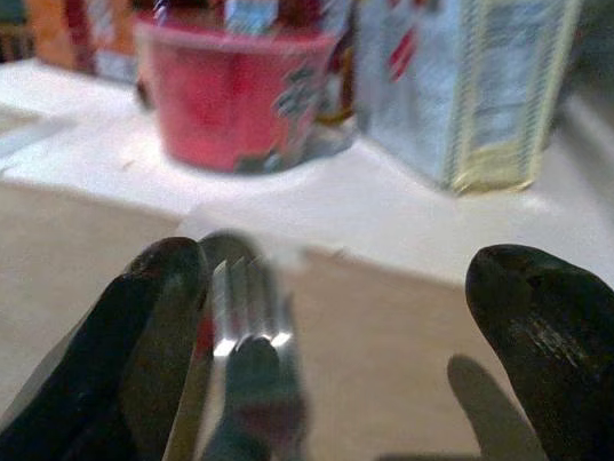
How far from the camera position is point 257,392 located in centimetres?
14.8

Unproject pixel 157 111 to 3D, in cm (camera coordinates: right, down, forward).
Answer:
(-9.6, -7.6, 29.6)

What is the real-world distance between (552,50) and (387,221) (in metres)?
0.141

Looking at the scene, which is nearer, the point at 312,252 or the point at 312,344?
the point at 312,344

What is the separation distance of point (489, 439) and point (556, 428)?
7.6cm

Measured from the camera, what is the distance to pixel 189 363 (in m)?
0.093

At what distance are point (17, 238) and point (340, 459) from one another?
17.1 centimetres

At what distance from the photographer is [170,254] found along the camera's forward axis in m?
0.091

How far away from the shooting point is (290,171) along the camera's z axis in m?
0.310

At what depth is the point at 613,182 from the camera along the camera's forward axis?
29.1 centimetres

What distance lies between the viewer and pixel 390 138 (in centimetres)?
34.0

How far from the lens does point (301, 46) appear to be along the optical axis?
258 millimetres

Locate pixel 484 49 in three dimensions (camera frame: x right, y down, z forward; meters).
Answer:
(0.099, -0.101, 0.258)

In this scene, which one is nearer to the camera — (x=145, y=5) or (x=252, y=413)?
(x=252, y=413)

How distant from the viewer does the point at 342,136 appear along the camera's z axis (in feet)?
1.242

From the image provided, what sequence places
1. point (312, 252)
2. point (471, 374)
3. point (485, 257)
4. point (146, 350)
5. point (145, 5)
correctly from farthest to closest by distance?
point (145, 5) → point (312, 252) → point (471, 374) → point (485, 257) → point (146, 350)

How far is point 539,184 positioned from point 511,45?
10.5 cm
